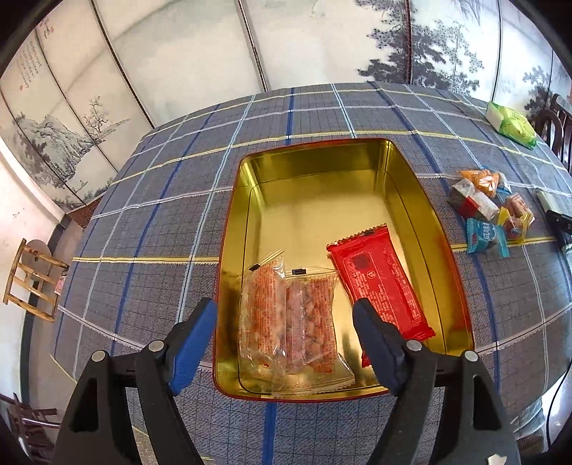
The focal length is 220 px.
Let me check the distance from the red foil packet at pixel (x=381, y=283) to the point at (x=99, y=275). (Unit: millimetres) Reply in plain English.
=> About 385 mm.
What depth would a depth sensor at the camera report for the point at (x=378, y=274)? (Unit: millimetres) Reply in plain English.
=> Estimated at 168 mm.
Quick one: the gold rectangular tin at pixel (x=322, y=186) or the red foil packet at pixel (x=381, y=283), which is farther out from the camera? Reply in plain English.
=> I'd go with the gold rectangular tin.
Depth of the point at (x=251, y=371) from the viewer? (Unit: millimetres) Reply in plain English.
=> It's 146 mm away.
